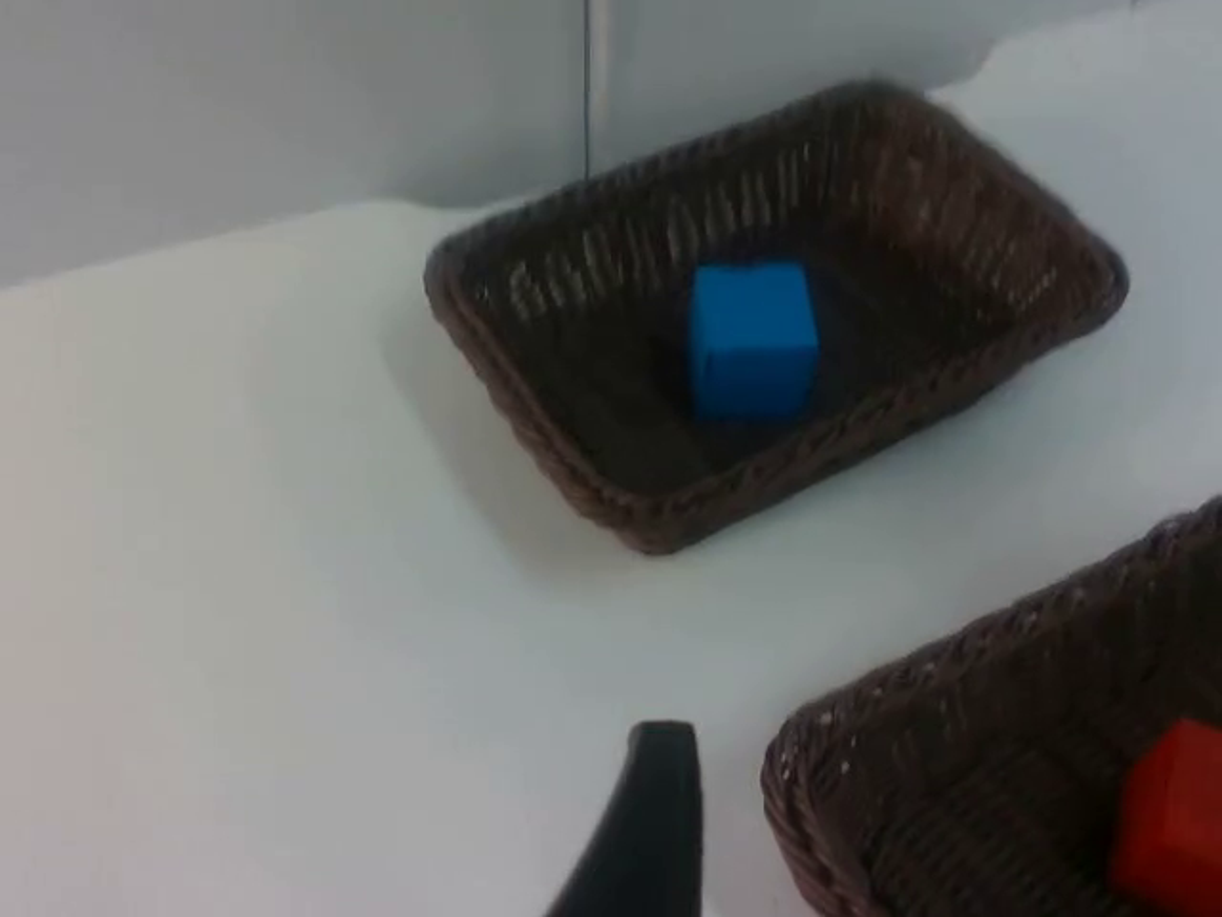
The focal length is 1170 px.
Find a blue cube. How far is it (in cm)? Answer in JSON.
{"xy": [749, 339], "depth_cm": 51.5}
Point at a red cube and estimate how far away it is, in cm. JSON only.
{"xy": [1169, 833], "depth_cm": 39.4}
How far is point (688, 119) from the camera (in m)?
0.721
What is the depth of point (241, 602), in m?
0.512
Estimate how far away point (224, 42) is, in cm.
57.1
